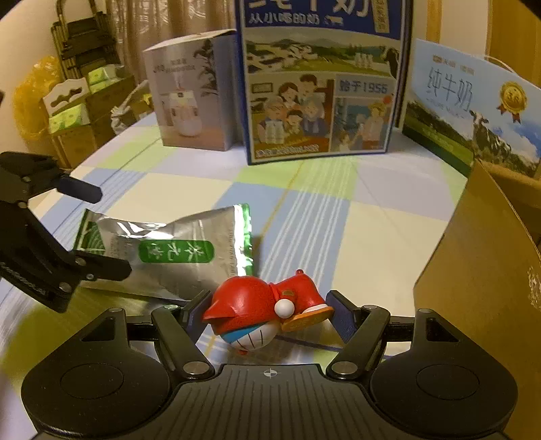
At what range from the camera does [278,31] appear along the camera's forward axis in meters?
0.22

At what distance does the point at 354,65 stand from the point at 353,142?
0.381 feet

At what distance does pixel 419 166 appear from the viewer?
1.111ft

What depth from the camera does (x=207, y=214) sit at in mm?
214

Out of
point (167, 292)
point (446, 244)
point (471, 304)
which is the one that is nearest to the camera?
point (471, 304)

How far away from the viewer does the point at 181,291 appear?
0.617 feet

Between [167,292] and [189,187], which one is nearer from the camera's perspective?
[167,292]

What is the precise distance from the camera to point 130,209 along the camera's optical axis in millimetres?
288

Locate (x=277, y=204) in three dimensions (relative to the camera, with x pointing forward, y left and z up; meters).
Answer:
(0.280, -0.009, 0.032)

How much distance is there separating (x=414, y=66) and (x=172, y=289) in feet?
1.63

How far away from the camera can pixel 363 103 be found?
0.30 meters

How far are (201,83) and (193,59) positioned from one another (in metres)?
0.04

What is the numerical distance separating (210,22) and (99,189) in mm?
1374

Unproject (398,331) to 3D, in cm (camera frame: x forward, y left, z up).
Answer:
(8.3, -4.9, -3.7)

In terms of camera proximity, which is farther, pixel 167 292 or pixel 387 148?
pixel 387 148

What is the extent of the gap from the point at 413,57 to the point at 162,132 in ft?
1.54

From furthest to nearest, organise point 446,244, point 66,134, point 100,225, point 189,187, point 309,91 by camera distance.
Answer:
point 66,134, point 189,187, point 309,91, point 100,225, point 446,244

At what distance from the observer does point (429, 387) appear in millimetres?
43

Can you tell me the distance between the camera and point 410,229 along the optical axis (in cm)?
24.5

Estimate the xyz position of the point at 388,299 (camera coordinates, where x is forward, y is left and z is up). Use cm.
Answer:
(19.1, -10.0, -5.4)

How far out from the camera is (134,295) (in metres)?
0.20

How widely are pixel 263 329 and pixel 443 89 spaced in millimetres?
441

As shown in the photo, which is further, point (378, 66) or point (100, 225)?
point (378, 66)
